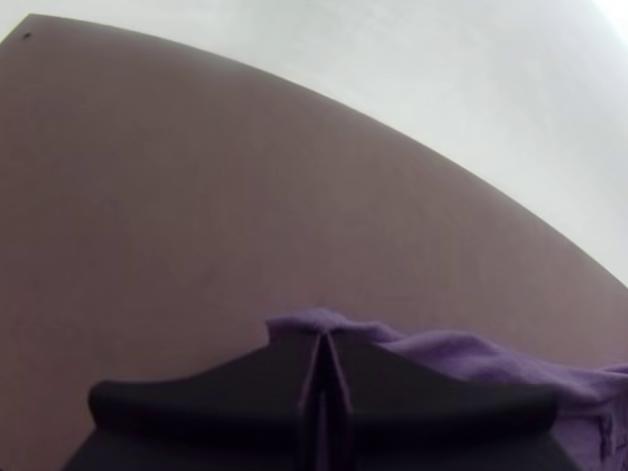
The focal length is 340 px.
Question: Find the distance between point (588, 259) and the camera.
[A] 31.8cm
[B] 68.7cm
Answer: A

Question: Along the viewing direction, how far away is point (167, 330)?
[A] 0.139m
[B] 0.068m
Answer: A

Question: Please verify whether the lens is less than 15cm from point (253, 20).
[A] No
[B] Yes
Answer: A

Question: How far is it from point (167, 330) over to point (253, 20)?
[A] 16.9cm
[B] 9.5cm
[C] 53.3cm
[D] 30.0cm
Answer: D

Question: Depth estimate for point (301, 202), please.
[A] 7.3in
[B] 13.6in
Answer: A

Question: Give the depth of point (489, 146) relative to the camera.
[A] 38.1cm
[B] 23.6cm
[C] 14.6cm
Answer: A

